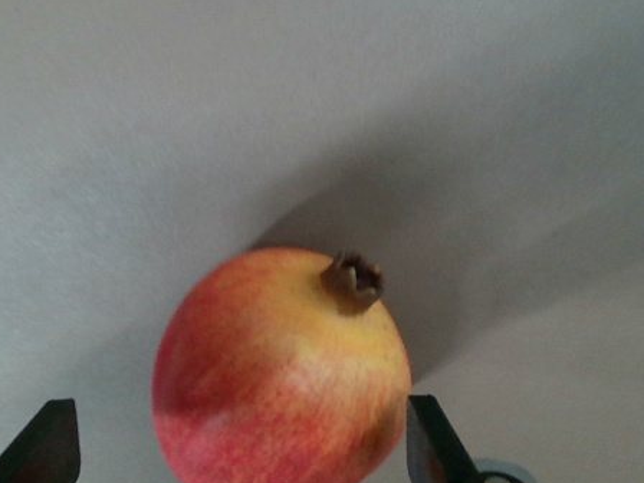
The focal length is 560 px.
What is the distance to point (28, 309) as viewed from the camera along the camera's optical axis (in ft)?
0.698

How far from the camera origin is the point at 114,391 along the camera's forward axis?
8.73 inches

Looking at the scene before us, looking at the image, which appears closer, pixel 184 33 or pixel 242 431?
pixel 242 431

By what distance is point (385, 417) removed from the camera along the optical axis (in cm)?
15.4

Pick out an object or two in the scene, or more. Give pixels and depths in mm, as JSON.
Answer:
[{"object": "red-yellow fruit", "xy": [279, 390], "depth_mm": 142}]

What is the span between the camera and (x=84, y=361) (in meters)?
0.219

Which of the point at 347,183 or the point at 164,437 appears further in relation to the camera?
the point at 347,183

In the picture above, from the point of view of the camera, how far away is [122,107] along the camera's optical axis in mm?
183

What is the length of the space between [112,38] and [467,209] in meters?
0.131

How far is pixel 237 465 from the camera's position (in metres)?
0.145

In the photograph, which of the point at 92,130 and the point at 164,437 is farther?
the point at 92,130

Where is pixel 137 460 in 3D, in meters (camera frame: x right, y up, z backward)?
(-0.077, -0.091, -0.232)

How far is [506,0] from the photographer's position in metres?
0.165

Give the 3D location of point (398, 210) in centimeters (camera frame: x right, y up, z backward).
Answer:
(2.5, 1.1, -18.8)

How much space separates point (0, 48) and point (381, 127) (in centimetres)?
13.3

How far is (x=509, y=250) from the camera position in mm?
190

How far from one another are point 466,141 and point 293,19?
6.7 centimetres

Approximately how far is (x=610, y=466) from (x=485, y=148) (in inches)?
5.03
